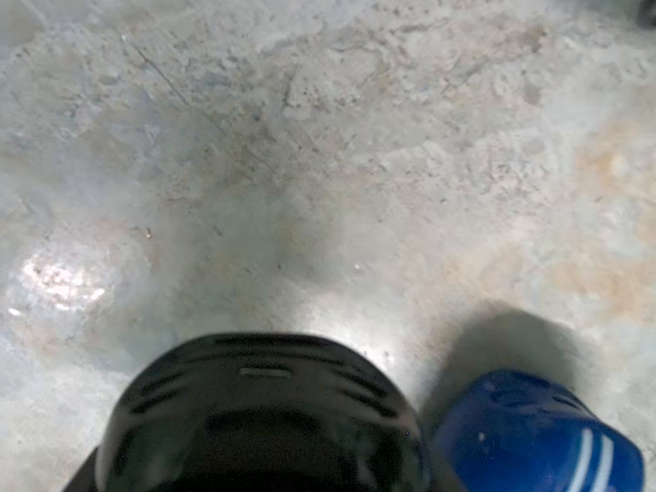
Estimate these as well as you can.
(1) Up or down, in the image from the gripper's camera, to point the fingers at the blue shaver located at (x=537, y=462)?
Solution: down
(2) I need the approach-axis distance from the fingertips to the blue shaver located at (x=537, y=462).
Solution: 1.7 cm
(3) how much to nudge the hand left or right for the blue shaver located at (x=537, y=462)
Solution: right by 7.3 cm
